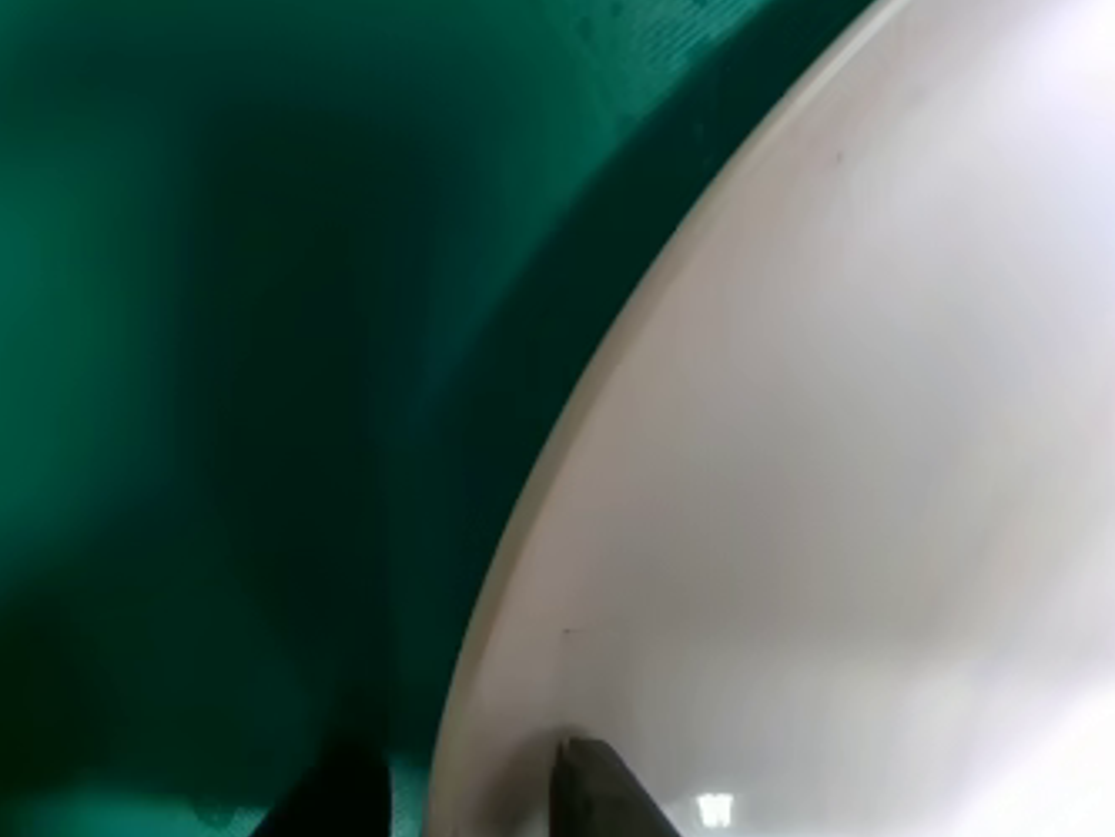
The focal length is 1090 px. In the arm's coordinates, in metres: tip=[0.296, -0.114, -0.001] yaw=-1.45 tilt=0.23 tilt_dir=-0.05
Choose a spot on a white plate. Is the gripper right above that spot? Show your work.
White plate: pixel (1016, 570)
Spot straight below the gripper: (456, 780)
Offset right in the image ≈ 0.051 m
Offset up in the image ≈ 0.018 m
Image right, in the arm's axes = (cos(yaw), sin(yaw)) = (cos(-1.45), sin(-1.45)) = (0.121, -0.993)
Image up, in the arm's axes = (-sin(yaw), cos(yaw)) = (0.993, 0.121)
Move = offset right × image right + offset up × image up = 0.051 × (0.121, -0.993) + 0.018 × (0.993, 0.121) = (0.024, -0.048) m
Goal = tip + move = (0.296, -0.114) + (0.024, -0.048) = (0.320, -0.162) m
Distance to move = √(0.024² + (-0.048)²) = 0.054 m
Lined up (within 0.02 m)? 0.054 ≥ 0.02, so no
